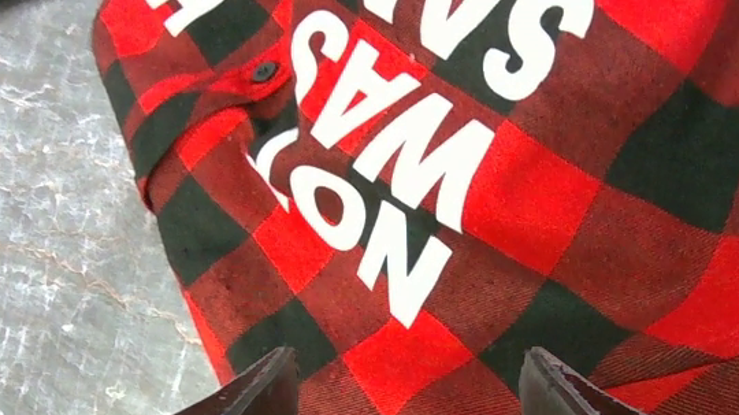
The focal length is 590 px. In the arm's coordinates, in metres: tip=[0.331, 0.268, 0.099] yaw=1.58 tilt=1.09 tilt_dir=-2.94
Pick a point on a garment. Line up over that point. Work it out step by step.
Garment: at (637, 166)
Going straight down, the gripper lands at: (456, 367)
Offset right in the picture ~ 0.058 m
Offset up in the picture ~ 0.057 m
Picture right, in the arm's axes = (cos(yaw), sin(yaw)) = (cos(1.58), sin(1.58)) = (-0.009, 1.000)
Picture up, in the arm's axes = (-sin(yaw), cos(yaw)) = (-1.000, -0.009)
Move = offset right * picture right + offset up * picture up = 0.058 * (-0.009, 1.000) + 0.057 * (-1.000, -0.009) = (-0.058, 0.057) m
Target = tip + move = (0.331, 0.268) + (-0.058, 0.057) = (0.273, 0.325) m
Distance to move = sqrt((-0.058)**2 + 0.057**2) = 0.081 m
Lined up before the move (within 0.02 m)? 0.081 >= 0.02, so no
